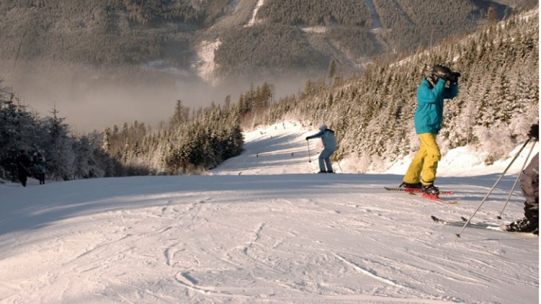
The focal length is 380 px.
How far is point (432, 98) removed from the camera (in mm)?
6273

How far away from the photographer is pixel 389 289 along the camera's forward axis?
111 inches

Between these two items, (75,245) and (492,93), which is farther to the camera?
(492,93)

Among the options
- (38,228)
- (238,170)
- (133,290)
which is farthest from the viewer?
(238,170)

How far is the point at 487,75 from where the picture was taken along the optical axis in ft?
146

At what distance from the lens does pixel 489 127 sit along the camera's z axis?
115 ft

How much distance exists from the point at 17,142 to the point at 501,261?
101 ft

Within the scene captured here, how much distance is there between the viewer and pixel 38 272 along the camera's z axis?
350cm

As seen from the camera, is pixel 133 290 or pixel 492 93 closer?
pixel 133 290

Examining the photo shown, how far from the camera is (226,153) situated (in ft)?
230

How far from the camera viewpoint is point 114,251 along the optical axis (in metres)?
3.83

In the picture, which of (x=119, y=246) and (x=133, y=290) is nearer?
(x=133, y=290)

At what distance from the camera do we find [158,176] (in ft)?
38.0

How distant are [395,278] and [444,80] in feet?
13.7

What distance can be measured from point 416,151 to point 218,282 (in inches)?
1619

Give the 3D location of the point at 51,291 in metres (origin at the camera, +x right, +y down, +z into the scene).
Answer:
(-1.71, 1.09, 2.98)

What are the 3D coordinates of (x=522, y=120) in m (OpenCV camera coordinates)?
(20.85, -2.59, 31.70)

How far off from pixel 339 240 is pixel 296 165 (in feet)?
168

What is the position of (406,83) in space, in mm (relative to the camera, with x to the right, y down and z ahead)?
(24349, -12250, 68438)

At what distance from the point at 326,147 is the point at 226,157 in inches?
2269

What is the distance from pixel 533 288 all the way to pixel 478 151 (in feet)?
109

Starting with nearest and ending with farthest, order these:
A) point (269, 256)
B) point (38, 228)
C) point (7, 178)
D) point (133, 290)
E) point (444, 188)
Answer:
1. point (133, 290)
2. point (269, 256)
3. point (38, 228)
4. point (444, 188)
5. point (7, 178)

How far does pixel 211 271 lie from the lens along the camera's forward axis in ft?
10.4
